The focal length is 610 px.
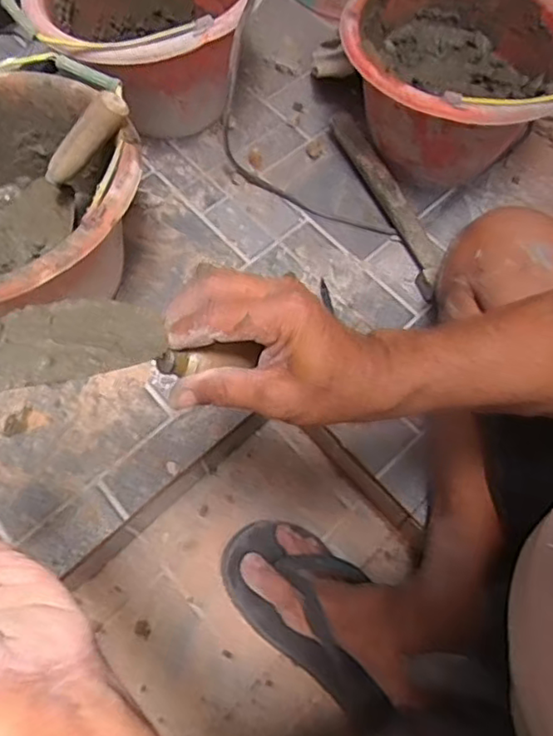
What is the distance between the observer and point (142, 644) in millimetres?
691

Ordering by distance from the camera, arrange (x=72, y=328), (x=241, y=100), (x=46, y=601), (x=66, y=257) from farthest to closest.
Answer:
(x=241, y=100), (x=66, y=257), (x=72, y=328), (x=46, y=601)

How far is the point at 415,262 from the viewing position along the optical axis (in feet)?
2.513

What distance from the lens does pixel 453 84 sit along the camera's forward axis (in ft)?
2.635

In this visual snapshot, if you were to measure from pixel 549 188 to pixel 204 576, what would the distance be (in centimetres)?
68.9

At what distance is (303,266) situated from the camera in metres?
0.773

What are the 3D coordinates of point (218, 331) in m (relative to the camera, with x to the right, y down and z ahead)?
(-0.033, -0.022, 0.353)

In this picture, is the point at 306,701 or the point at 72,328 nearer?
the point at 72,328

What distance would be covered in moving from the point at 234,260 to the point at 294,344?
445 millimetres

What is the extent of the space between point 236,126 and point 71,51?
263 millimetres

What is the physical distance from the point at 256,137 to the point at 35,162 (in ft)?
1.016

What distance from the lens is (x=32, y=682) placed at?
22.3cm

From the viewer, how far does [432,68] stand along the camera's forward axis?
0.799 metres

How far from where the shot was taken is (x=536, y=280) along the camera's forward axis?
59.2 centimetres

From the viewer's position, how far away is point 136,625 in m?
0.697

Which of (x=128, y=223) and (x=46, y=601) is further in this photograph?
(x=128, y=223)

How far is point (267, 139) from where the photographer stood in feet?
2.804

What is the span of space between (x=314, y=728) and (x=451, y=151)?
66.2 centimetres

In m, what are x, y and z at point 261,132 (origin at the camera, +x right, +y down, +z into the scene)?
(-0.022, -0.347, 0.859)

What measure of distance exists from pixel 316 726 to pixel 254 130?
737mm

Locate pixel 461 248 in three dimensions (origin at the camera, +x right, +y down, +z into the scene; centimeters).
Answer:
(20.5, -13.2, 65.2)

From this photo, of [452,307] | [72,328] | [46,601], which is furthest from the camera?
[452,307]
